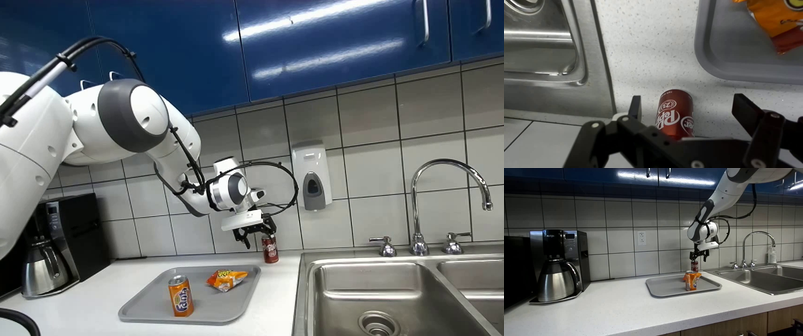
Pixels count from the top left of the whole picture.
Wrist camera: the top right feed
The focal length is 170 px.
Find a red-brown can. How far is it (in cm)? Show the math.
Position in the image: (675, 112)
Edges: (656, 114), (693, 114)
Apparent size = 693 - 656 = 37 px
Real size: about 5.3 cm
Distance from the camera = focal length * real size / apparent size = 170 * 5.3 / 37 = 24.4 cm
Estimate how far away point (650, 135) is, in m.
0.089
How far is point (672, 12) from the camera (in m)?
0.215
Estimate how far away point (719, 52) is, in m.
0.234
